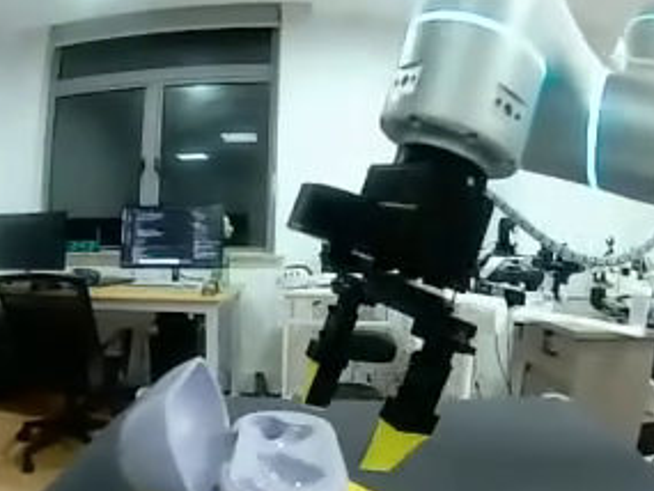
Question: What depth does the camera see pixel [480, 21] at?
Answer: about 0.26 metres

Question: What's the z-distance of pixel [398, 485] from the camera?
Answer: about 0.44 metres

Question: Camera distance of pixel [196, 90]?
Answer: about 3.06 metres

